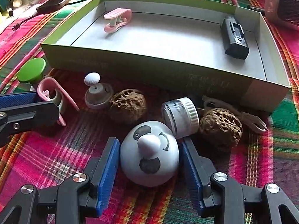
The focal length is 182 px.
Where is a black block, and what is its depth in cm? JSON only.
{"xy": [234, 38], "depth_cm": 17.7}
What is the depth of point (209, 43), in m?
0.20
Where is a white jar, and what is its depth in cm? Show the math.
Position in the image: (180, 116)
Endpoints: (174, 99), (188, 136)
Span in the image = √((188 − 174)² + (136 − 99)²) = 40 px
Physical span ≈ 2.6 cm
Depth = focal length × physical span ÷ span in the image = 182 × 2.6 ÷ 40 = 11.8 cm
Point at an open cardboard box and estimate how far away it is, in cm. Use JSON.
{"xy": [148, 64], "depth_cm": 14.3}
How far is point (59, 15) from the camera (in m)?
0.29
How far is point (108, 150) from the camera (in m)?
0.10
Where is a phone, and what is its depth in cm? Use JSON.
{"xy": [58, 1], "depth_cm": 31.3}
